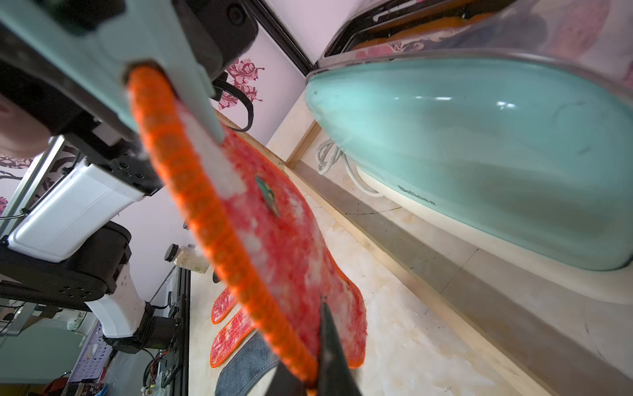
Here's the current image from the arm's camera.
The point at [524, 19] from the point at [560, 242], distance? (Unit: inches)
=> 4.9
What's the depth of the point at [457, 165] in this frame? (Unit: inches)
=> 5.3
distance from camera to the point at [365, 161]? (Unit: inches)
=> 10.3
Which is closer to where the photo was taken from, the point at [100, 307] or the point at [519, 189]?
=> point at [519, 189]
